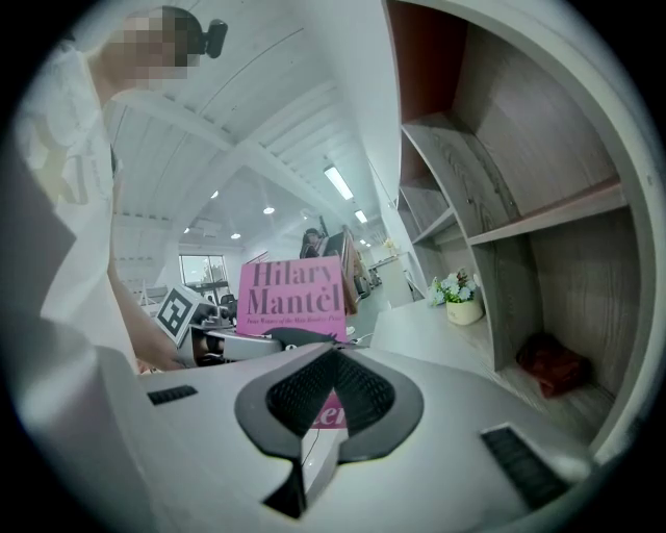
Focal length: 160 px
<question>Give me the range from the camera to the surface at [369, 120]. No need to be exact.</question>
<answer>Approx. 88 centimetres</answer>
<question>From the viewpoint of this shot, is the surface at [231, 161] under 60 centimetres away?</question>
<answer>No</answer>
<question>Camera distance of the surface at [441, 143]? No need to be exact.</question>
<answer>Approx. 22 centimetres</answer>
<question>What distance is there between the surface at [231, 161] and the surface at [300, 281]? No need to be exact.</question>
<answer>Approx. 209 centimetres</answer>
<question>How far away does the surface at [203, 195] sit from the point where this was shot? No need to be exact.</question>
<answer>Approx. 169 centimetres</answer>
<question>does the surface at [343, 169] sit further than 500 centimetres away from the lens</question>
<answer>No</answer>
